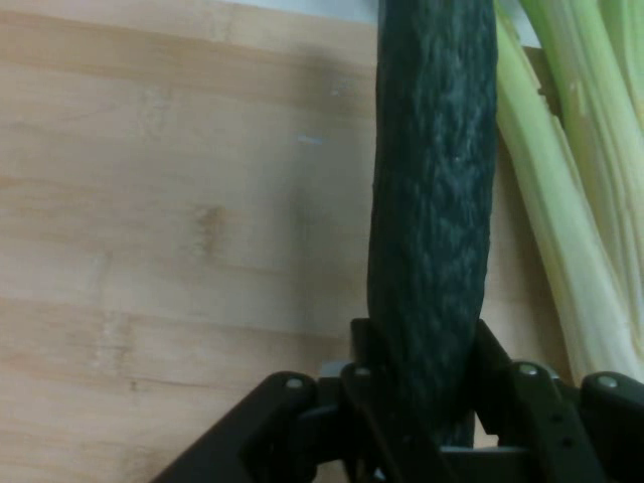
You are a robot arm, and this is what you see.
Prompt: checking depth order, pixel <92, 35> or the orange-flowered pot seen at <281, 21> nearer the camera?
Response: I don't see any orange-flowered pot in this image.

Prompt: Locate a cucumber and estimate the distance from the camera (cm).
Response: <433, 221>, 14.9 cm

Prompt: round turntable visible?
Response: no

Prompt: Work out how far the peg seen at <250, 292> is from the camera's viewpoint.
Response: This photo doesn't show any peg.

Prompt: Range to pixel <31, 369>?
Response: Estimated at 23.4 cm.

